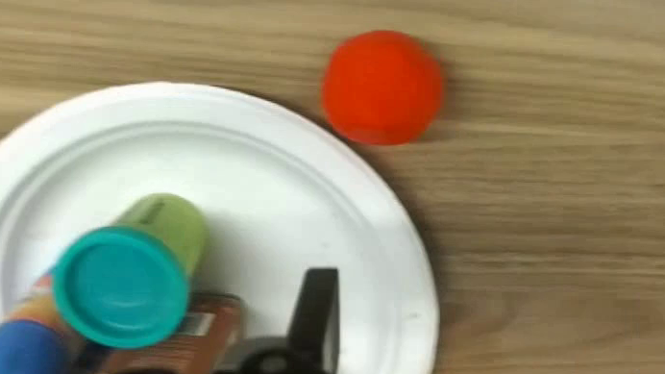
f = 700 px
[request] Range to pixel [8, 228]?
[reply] 32.4 centimetres
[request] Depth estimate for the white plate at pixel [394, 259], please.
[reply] 29.8 centimetres
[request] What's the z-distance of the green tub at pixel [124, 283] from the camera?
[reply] 27.7 centimetres
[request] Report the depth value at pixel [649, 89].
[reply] 27.7 centimetres
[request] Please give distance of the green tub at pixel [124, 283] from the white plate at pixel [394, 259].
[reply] 10.8 centimetres
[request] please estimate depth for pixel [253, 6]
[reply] 28.6 centimetres
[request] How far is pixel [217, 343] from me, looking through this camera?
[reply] 30.1 centimetres
